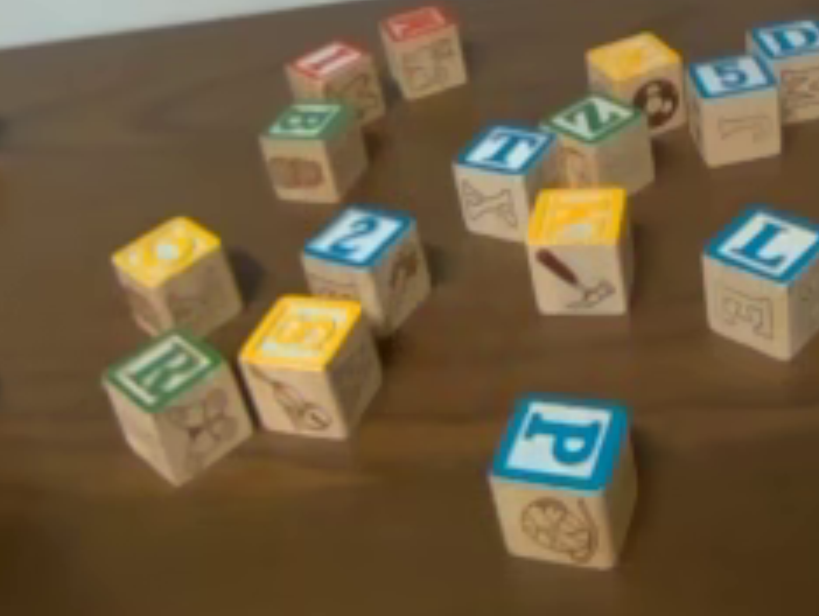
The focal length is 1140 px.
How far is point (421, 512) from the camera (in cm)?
31.6
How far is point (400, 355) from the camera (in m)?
0.374
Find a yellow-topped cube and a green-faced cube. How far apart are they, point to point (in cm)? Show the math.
Yellow-topped cube: at (579, 229), depth ≈ 36.5 cm
Green-faced cube: at (173, 390), depth ≈ 32.9 cm
Offset across the image ≈ 12.8 cm
Depth offset = 36.5 − 32.9 = 3.6 cm
Distance = √(offset across the image² + depth offset²) = √(12.8² + 3.6²) = 13.3 cm
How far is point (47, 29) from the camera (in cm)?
65.0
